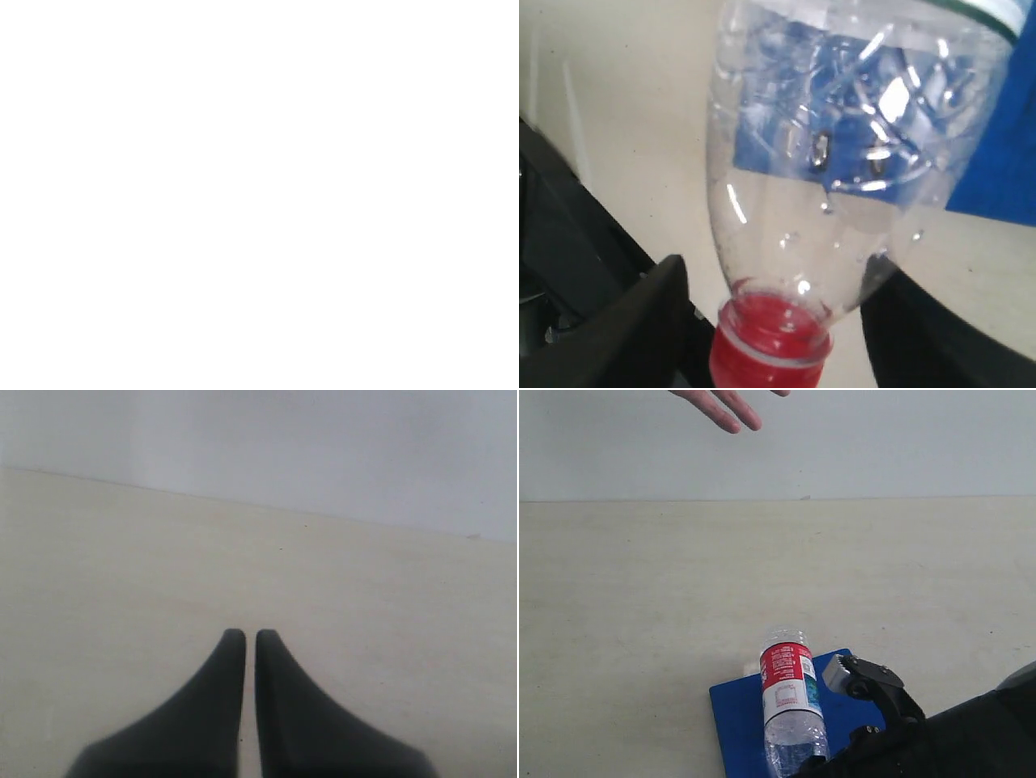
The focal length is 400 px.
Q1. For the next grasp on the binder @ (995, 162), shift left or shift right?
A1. Right.

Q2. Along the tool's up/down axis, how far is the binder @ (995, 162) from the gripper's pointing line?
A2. 1.6 inches up.

